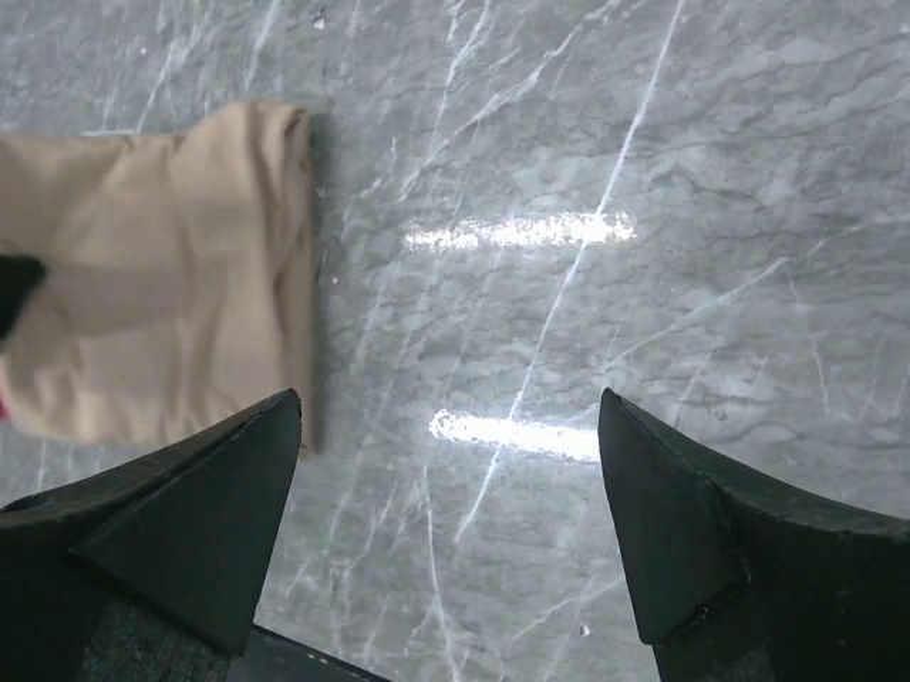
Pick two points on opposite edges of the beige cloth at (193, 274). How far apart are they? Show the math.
True size: about 16.8 cm
Endpoints: (49, 274), (312, 274)
Apparent size = 312 - 49 = 263 px
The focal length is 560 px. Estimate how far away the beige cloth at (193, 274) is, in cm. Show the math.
Depth = focal length * true size / apparent size = 560 * 16.8 / 263 = 35.8 cm
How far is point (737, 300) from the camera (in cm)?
24.6
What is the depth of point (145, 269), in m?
0.361
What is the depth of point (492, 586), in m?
0.314
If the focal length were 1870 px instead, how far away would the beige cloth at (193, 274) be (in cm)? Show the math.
Depth = focal length * true size / apparent size = 1870 * 16.8 / 263 = 119.5 cm
